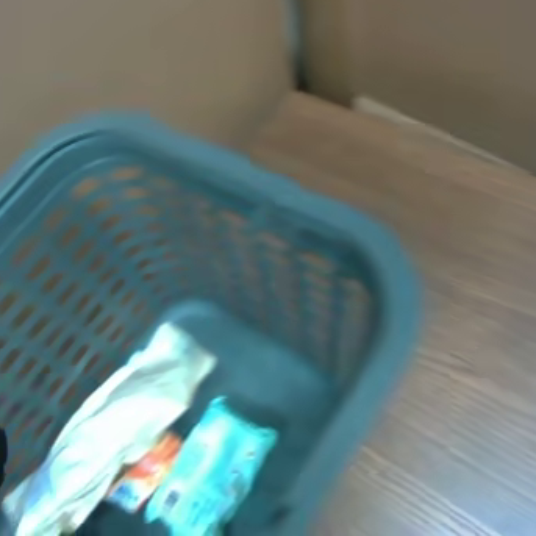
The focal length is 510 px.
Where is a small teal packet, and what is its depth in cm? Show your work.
Position in the image: (219, 455)
Edges: (179, 454), (245, 495)
Size in pixels = sqrt((245 - 179)^2 + (495 - 454)^2) = 78 px
Physical size ≈ 7.1 cm
Depth = focal length * physical size / size in pixels = 510 * 7.1 / 78 = 46.4 cm
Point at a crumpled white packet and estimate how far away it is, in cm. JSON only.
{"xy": [125, 419], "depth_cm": 43.6}
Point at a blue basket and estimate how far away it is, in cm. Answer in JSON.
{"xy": [368, 263], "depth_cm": 28.4}
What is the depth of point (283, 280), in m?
0.396
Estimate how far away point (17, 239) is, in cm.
38.0
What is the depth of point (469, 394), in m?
0.501
